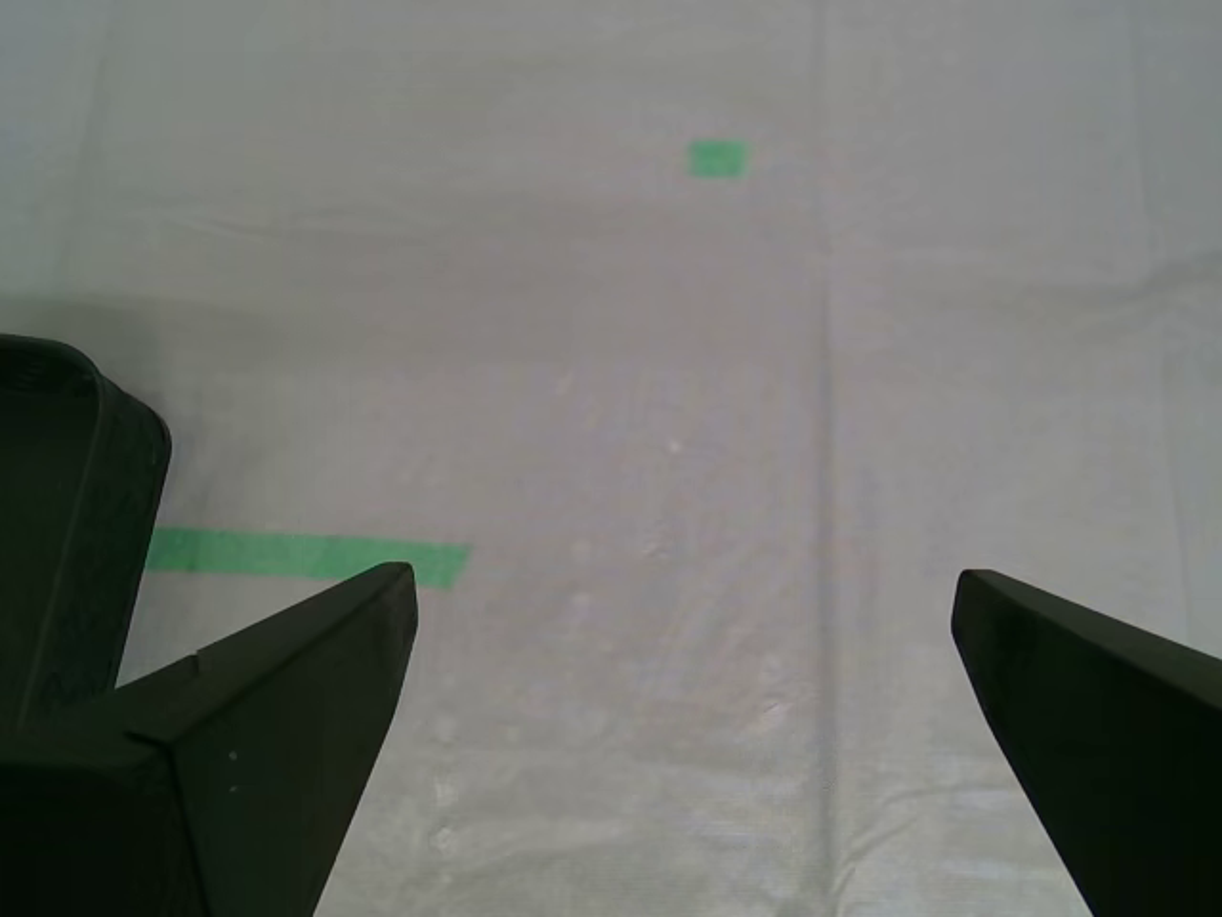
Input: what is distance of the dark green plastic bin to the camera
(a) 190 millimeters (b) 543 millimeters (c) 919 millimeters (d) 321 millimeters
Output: (d) 321 millimeters
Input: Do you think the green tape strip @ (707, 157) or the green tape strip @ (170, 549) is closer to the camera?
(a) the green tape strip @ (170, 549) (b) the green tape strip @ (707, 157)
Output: (a) the green tape strip @ (170, 549)
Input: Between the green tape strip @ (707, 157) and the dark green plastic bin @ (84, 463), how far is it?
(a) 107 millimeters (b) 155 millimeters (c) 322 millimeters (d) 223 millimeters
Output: (c) 322 millimeters
